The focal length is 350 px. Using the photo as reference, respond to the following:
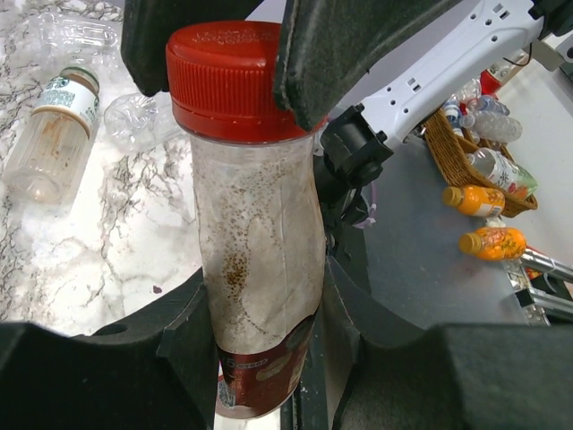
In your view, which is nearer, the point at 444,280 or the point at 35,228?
the point at 35,228

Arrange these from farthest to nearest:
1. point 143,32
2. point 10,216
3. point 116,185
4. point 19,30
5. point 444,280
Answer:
point 444,280, point 19,30, point 116,185, point 10,216, point 143,32

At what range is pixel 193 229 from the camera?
16.08 inches

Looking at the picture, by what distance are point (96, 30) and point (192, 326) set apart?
56.9cm

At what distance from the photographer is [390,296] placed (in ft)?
1.683

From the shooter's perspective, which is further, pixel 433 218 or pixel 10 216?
pixel 433 218

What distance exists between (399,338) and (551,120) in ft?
8.337

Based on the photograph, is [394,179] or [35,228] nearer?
[35,228]

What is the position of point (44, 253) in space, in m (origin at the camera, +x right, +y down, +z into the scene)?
(-0.222, 0.031, 0.315)

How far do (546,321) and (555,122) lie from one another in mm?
1838

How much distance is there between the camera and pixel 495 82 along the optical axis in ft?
4.122

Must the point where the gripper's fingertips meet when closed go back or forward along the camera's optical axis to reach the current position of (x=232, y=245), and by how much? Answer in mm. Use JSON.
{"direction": "back", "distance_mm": 54}

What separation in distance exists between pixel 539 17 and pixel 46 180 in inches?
19.54

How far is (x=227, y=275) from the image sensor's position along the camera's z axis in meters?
0.100

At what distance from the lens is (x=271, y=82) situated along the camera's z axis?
0.239 ft

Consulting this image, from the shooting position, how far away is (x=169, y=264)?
0.371 m

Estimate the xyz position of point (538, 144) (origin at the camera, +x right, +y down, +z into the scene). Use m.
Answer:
(1.477, -0.443, 2.059)

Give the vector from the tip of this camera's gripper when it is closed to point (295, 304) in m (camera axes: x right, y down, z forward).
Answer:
(0.009, 0.008, -0.038)

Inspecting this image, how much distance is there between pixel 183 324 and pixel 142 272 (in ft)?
0.973

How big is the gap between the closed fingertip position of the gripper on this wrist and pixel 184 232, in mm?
275

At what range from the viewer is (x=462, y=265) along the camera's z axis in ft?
2.152

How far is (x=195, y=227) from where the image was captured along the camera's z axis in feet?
1.349

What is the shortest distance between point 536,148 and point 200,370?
8.215 ft

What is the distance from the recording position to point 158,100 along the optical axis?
0.487 meters

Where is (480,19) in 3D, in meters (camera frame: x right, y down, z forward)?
(0.202, -0.212, 0.368)

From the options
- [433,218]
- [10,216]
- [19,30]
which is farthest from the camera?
[433,218]

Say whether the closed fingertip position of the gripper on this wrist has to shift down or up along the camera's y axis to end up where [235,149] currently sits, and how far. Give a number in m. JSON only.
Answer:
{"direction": "up", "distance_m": 0.035}
